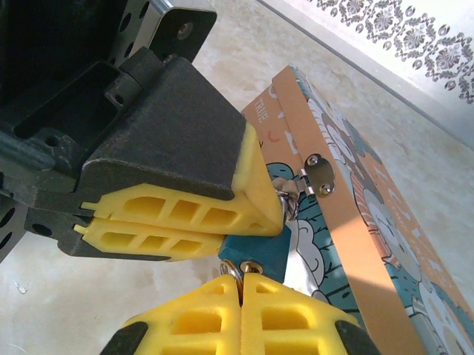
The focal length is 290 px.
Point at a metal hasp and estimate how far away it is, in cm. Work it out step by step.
Pixel: (316, 181)
Edge pixels: (299, 175), (334, 175)
Apparent size = 334 − 299 = 35 px
Real size ≈ 1.6 cm
Distance from the camera = focal length × real size / apparent size = 290 × 1.6 / 35 = 13.3 cm
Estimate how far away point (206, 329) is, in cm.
7.3
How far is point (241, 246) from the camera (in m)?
0.10
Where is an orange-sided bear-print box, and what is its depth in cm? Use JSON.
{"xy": [415, 312], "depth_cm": 9.0}
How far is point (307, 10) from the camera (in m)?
0.57
